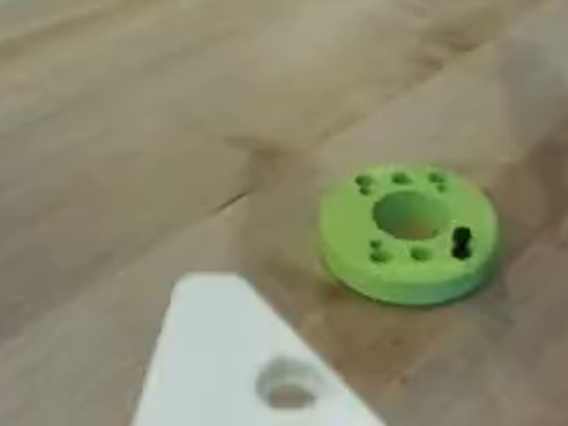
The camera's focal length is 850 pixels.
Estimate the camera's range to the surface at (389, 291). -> Roughly 15.4 in from the viewpoint.
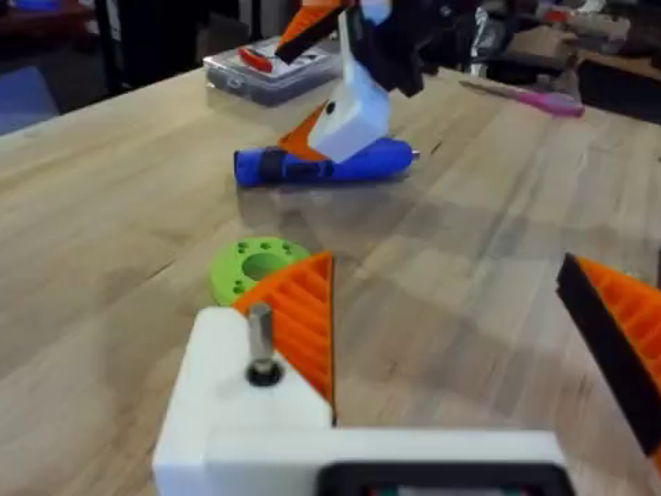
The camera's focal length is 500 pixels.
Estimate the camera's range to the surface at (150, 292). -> Roughly 16.0 in from the viewpoint.
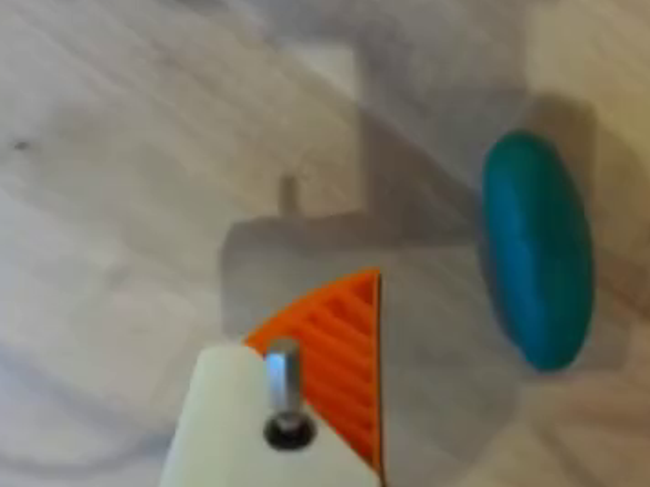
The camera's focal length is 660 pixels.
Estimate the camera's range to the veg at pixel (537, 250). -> Roughly 8.7 in from the viewpoint.
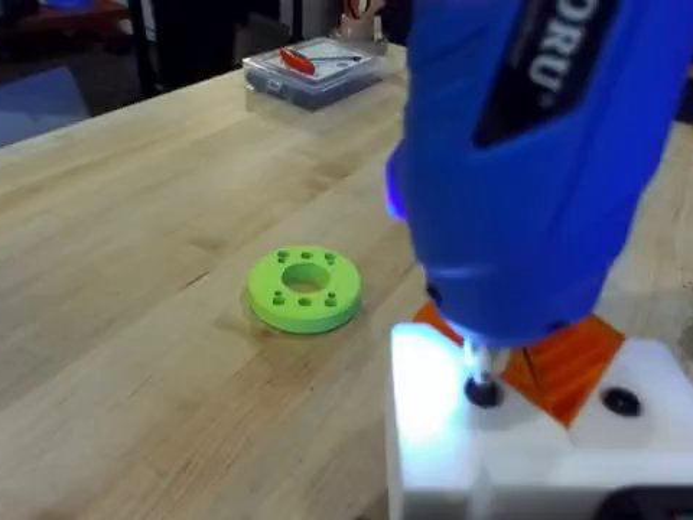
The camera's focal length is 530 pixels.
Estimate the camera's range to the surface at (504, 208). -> Roughly 4.0 in from the viewpoint.
